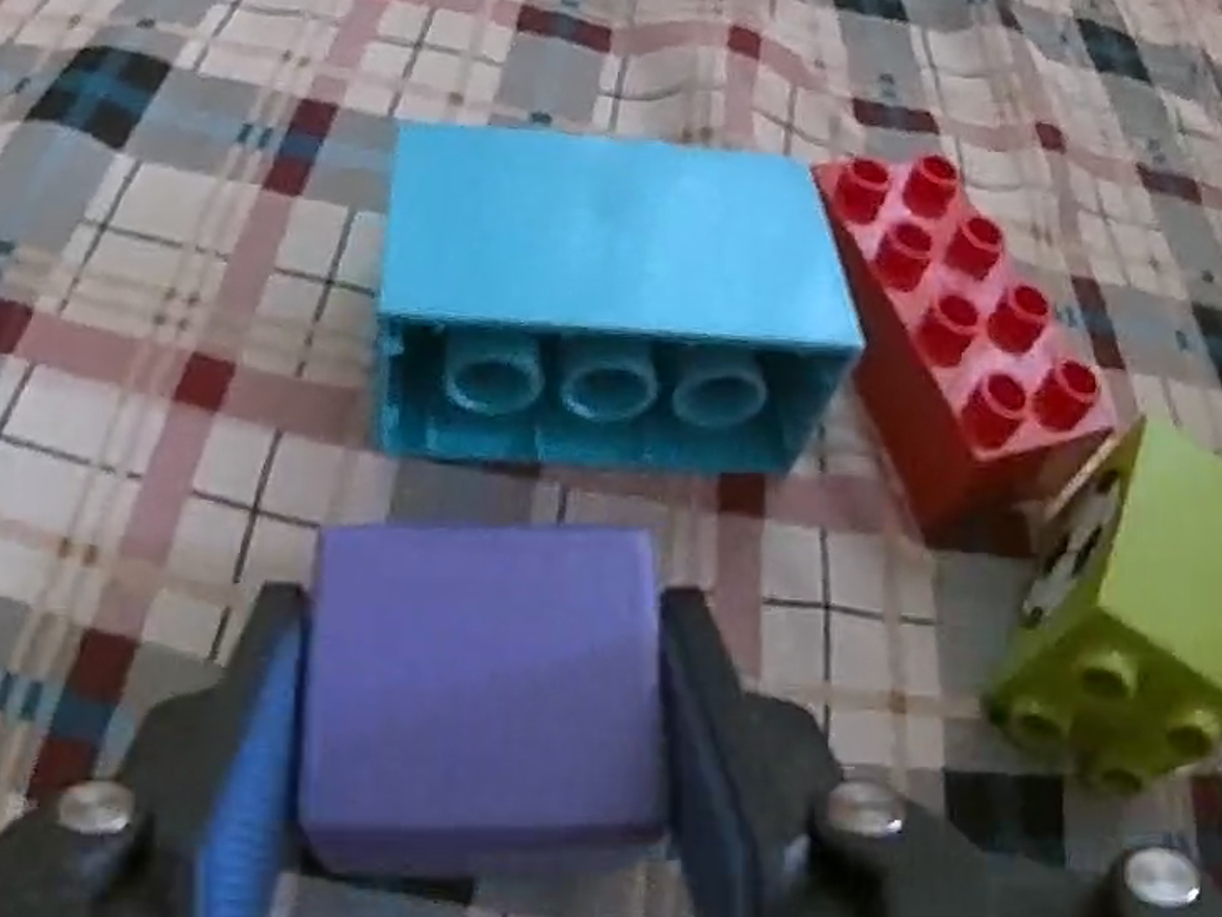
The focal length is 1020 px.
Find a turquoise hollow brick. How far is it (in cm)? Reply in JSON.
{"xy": [608, 304], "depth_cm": 12.7}
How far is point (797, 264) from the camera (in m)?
0.135
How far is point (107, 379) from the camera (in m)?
0.146
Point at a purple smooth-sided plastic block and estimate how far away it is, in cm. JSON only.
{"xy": [481, 694], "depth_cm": 10.3}
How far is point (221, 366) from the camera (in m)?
0.151
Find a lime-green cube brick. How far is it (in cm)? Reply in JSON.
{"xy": [1149, 618], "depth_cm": 10.4}
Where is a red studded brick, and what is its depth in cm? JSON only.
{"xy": [967, 329], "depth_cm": 14.2}
